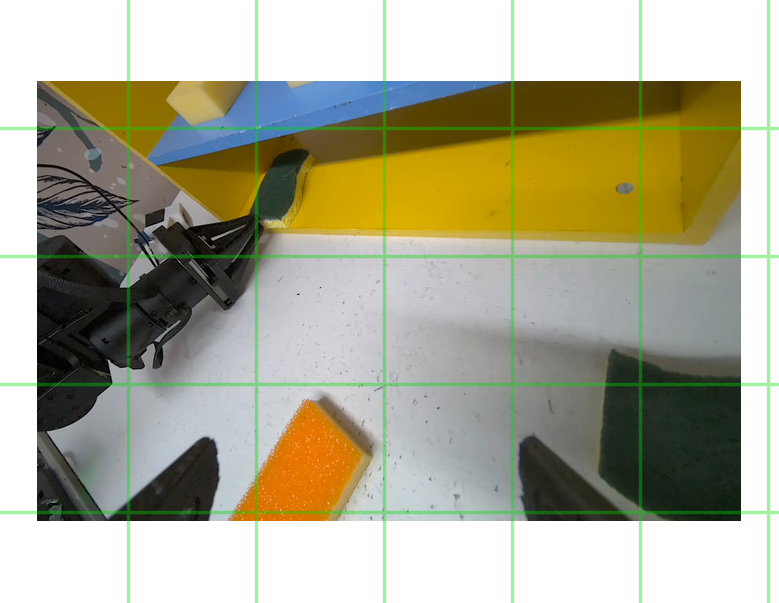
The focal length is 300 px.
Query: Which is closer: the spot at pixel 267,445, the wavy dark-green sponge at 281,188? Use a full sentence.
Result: Between the wavy dark-green sponge at 281,188 and the spot at pixel 267,445, the nearer to the camera turns out to be the spot at pixel 267,445.
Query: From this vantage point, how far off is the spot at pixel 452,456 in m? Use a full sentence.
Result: Seen from the camera, the spot at pixel 452,456 lies at a depth of 0.216 m.
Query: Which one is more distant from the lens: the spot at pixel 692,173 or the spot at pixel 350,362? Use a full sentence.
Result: In terms of distance to the camera, between the spot at pixel 692,173 and the spot at pixel 350,362 the larger belongs to the spot at pixel 350,362.
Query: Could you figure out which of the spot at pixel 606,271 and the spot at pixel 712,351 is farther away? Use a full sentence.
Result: For the spot at pixel 606,271 versus the spot at pixel 712,351, the deeper object is the spot at pixel 606,271.
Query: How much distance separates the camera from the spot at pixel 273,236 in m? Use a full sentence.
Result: Seen from the camera, the spot at pixel 273,236 lies at a depth of 0.403 m.
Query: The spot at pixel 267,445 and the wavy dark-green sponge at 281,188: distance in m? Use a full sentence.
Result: The spot at pixel 267,445 and the wavy dark-green sponge at 281,188 are 0.281 m apart.
